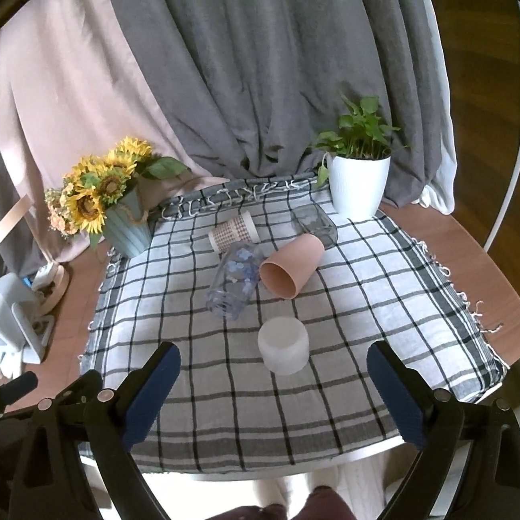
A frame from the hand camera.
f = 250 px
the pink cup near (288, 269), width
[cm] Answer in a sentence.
The width across the pink cup near (288, 269) works out to 6.7 centimetres.
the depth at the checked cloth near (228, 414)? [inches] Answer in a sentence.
Looking through the camera, the checked cloth near (228, 414) is about 11.4 inches away.
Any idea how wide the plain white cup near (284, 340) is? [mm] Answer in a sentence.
Measured across, the plain white cup near (284, 340) comes to 62 millimetres.
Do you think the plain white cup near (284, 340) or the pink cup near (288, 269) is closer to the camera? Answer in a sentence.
Of the plain white cup near (284, 340) and the pink cup near (288, 269), the lower depth value goes to the plain white cup.
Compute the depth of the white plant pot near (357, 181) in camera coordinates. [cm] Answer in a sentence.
Relative to the camera, the white plant pot near (357, 181) sits at a depth of 45.1 centimetres.
